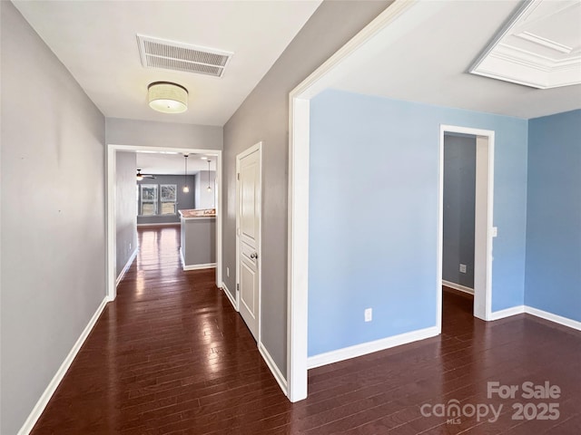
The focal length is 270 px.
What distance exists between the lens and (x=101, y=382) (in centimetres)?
218

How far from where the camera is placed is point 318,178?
2334 mm

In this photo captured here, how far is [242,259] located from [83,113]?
230 centimetres

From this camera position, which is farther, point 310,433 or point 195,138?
point 195,138

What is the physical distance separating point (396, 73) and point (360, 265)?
163 cm

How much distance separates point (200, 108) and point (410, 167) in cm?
264

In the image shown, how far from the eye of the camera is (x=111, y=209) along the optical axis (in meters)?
3.90

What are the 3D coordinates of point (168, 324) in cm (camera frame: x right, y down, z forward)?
(-143, 126, 322)

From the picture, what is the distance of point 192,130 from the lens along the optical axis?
426cm

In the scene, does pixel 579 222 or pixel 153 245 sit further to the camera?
pixel 153 245

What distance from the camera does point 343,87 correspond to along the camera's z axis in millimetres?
2340

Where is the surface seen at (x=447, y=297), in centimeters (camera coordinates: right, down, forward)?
(230, 118, 402)

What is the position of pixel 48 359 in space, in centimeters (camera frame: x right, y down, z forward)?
(-179, 105, 203)

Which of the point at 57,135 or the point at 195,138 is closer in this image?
the point at 57,135

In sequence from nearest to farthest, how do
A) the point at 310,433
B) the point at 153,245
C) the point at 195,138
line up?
1. the point at 310,433
2. the point at 195,138
3. the point at 153,245

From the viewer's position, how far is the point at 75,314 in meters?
2.61

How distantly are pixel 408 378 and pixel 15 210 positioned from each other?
9.80 ft

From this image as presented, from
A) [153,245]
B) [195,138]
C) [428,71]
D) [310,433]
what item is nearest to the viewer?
[310,433]

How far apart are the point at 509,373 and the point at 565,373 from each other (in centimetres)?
46

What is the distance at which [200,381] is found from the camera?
2215 mm

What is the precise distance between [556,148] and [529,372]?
255 cm

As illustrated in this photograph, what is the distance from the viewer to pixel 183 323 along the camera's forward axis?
3.25 metres

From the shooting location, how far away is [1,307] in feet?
4.83
